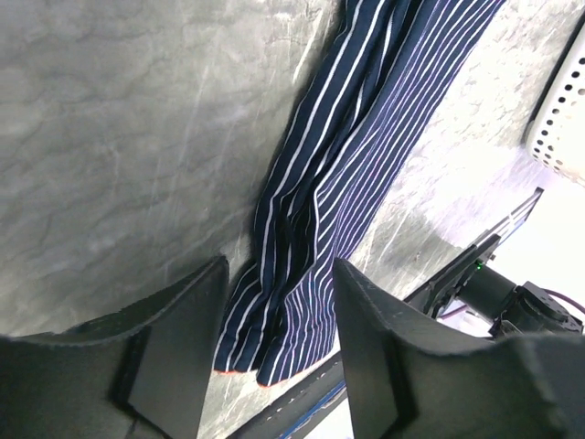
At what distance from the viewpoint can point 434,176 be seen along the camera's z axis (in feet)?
0.857

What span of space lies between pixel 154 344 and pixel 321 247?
0.101m

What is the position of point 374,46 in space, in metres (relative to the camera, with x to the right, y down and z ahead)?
(0.028, -0.059, 0.120)

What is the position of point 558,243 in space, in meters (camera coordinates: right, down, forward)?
(0.512, 0.042, 0.679)

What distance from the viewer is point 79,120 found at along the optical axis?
0.087m

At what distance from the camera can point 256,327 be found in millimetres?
163

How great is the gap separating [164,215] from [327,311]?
0.114 meters

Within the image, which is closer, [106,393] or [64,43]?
[106,393]

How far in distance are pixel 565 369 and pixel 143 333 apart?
67 millimetres

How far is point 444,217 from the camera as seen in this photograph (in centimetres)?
33.3

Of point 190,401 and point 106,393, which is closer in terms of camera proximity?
point 106,393

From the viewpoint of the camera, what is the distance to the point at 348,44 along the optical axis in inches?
4.64

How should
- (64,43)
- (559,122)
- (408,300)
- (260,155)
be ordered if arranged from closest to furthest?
1. (64,43)
2. (260,155)
3. (559,122)
4. (408,300)

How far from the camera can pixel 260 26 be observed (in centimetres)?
10.6

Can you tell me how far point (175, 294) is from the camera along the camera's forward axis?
99mm

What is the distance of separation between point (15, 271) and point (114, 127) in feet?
0.155

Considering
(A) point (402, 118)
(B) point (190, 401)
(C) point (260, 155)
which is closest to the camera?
(B) point (190, 401)

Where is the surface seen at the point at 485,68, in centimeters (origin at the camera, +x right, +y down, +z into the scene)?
(12.4, -9.8, 22.5)

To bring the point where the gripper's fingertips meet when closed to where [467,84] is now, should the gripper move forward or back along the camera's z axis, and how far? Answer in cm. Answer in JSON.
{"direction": "forward", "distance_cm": 7.0}

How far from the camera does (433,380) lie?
4.7cm

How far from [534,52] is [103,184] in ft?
1.027

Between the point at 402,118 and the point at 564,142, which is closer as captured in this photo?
the point at 402,118

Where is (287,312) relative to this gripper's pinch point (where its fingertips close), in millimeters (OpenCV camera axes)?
(4, 23, 11)

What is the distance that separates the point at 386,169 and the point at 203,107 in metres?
0.104

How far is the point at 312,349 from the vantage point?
0.185 meters

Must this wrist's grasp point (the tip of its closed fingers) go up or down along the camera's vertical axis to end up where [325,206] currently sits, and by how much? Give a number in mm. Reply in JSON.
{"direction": "up", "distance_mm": 24}

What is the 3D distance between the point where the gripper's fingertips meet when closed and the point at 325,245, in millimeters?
28
